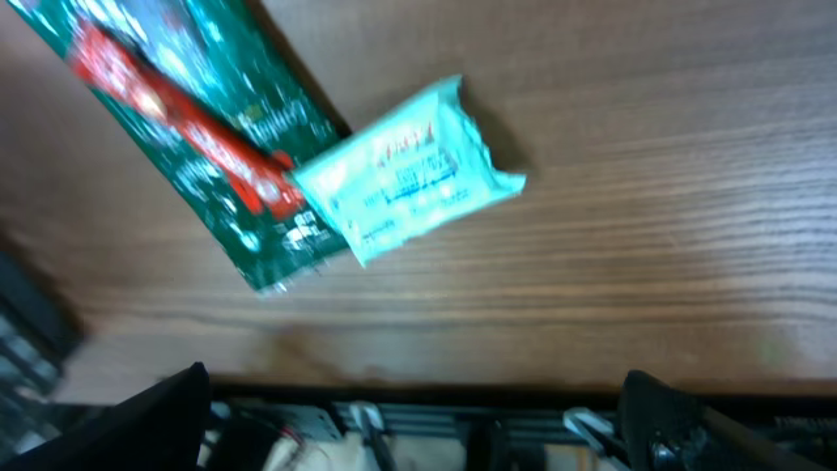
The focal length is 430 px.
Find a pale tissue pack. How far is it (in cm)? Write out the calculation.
Position in the image: (399, 181)
Edge pixels: (334, 228), (480, 136)
Apparent size = sqrt((480 - 334)**2 + (228 - 136)**2) = 173 px
Actual size ~ 10.6 cm
Distance = focal length * actual size / apparent size = 430 * 10.6 / 173 = 26.3 cm
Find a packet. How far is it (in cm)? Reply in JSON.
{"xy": [199, 41], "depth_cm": 23.4}
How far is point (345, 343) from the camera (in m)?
0.398
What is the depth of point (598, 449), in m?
0.355
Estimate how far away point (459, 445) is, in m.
0.422
